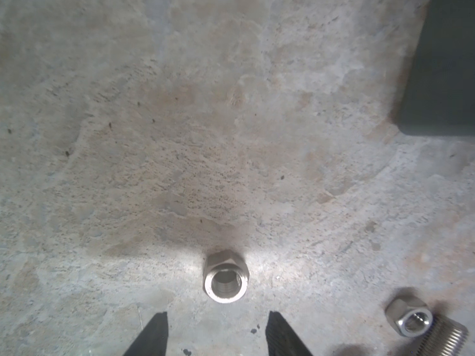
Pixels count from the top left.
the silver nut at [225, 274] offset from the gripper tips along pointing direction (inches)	1.3
